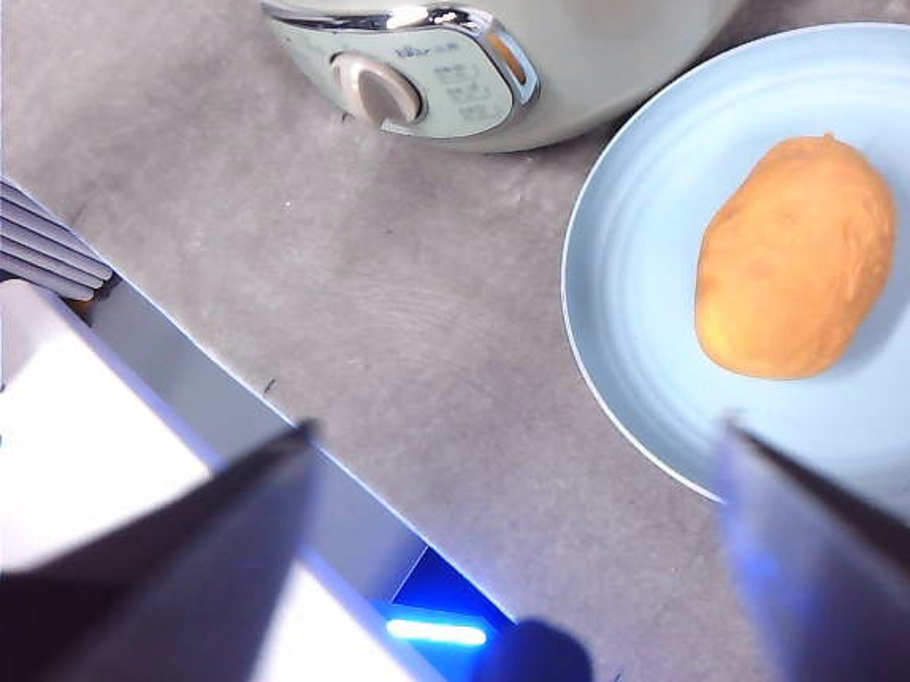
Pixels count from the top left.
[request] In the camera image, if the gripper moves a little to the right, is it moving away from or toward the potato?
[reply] toward
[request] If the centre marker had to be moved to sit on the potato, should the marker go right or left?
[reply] right
